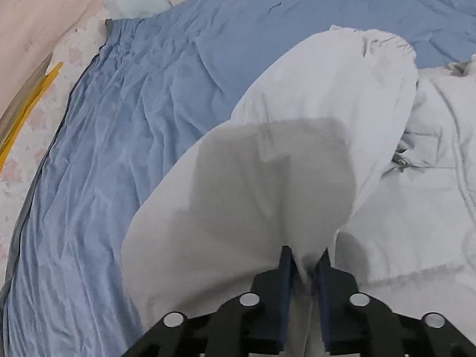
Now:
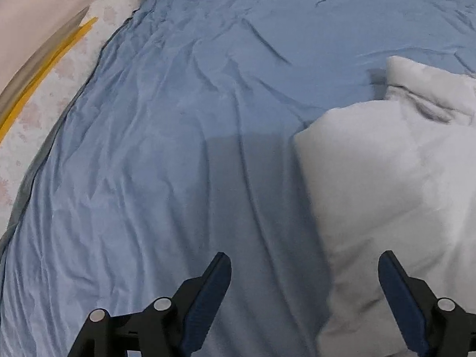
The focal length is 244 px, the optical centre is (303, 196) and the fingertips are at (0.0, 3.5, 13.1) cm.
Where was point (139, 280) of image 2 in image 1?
[96, 340]
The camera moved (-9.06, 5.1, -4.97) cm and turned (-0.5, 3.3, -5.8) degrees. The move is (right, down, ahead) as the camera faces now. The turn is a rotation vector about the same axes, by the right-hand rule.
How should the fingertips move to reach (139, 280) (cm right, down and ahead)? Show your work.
Same point in image 1: (96, 340)
Lens distortion: too large to triangulate
Depth by eye ≈ 19.6 cm
Right of the camera ≈ -16.7 cm
Down from the camera ≈ 8.5 cm
Offset = (right, down, depth) - fingertips = (-16.7, 8.5, 19.6) - (0.0, 3.5, 13.1) = (-16.7, 5.0, 6.5) cm
Is that point where the fingertips would close? no
